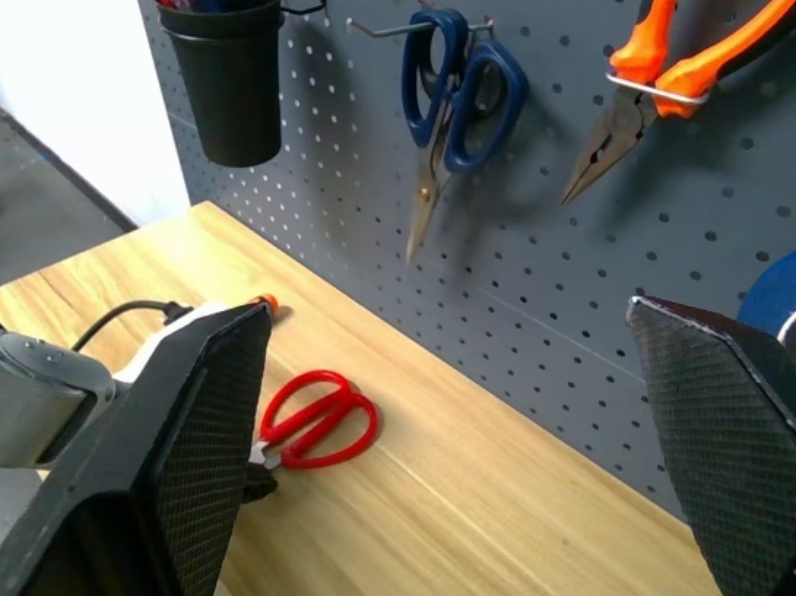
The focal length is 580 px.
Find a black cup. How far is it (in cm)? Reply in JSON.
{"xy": [228, 48], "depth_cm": 37.6}
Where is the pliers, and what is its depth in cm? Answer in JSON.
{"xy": [650, 92], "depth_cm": 24.8}
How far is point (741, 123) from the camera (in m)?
0.251
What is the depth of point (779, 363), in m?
0.073
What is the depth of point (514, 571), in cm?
36.2
